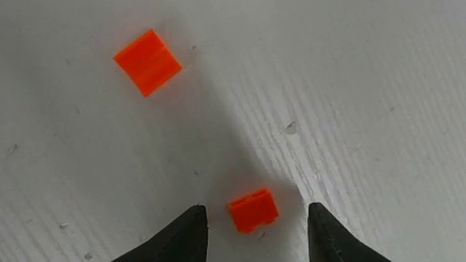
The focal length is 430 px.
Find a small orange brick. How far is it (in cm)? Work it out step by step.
Pixel: (251, 209)
Opposite edges: (231, 220), (276, 201)
Apparent size = √((276 - 231)² + (220 - 201)²) = 49 px
Physical size ≈ 1.7 cm
Depth = focal length × physical size / apparent size = 430 × 1.7 / 49 = 14.9 cm
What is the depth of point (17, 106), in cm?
13.7
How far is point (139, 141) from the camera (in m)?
0.14
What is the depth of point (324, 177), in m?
0.16
